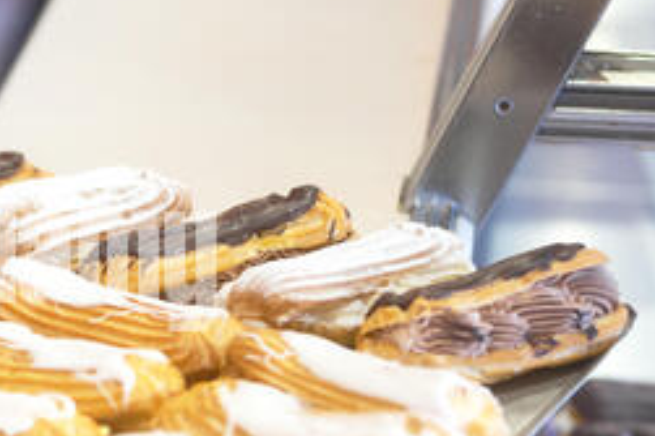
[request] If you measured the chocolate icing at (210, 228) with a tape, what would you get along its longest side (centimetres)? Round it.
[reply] 11
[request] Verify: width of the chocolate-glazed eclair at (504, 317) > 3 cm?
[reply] yes
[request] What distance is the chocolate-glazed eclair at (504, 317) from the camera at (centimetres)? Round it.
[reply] 91
